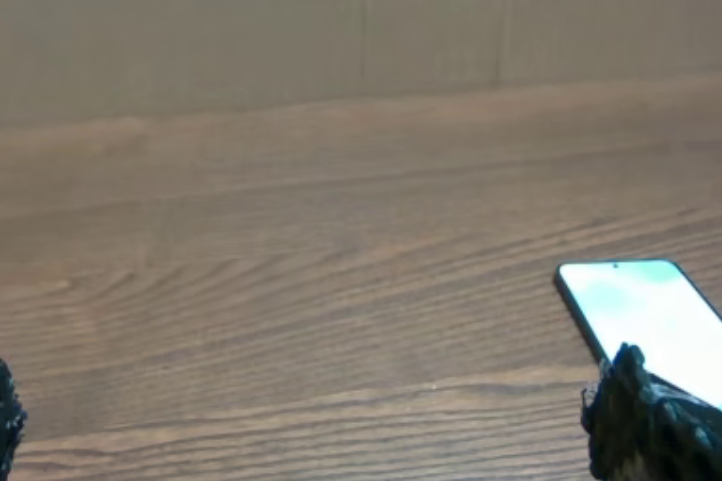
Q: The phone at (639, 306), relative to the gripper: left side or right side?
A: right
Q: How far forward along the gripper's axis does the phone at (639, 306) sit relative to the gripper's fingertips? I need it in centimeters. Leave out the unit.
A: 20.7
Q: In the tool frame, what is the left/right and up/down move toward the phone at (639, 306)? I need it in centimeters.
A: right: 18.3, down: 14.5
